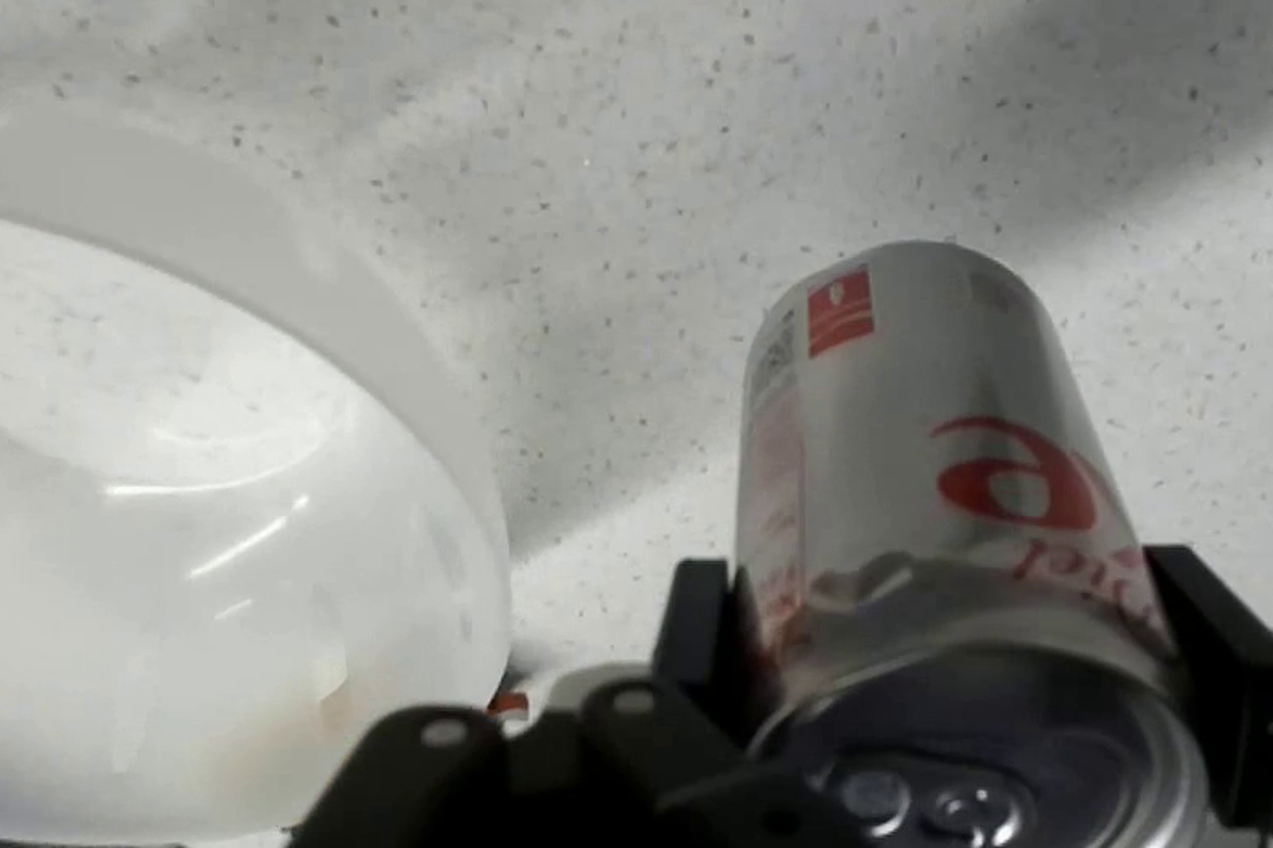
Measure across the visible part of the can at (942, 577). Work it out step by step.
Actual size ≈ 4.9 cm
Opposite edges: (748, 624), (1134, 531)
Size in pixels = √((1134 - 748)² + (624 - 531)²) = 397 px
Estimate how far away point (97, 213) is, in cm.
19.1
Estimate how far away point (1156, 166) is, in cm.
29.5
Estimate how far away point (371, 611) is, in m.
0.334
